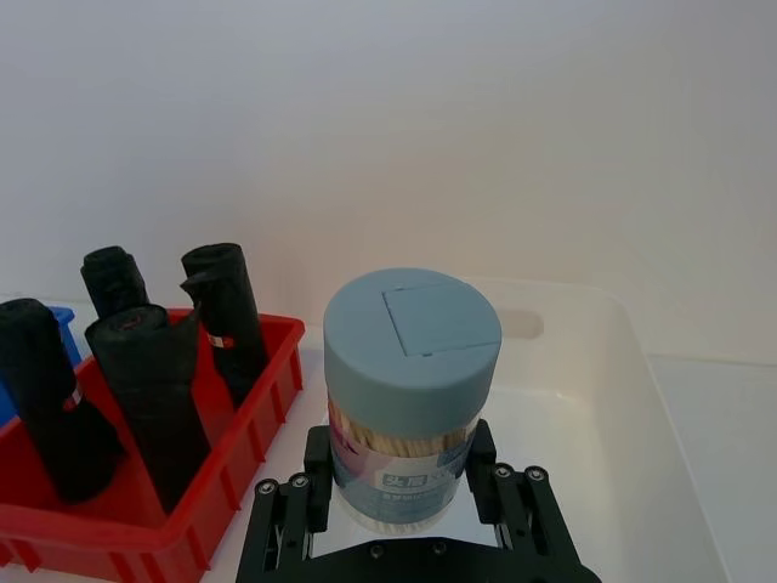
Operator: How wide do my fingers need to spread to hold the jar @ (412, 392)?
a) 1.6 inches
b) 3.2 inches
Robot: a
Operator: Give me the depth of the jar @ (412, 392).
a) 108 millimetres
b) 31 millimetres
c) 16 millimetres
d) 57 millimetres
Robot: a
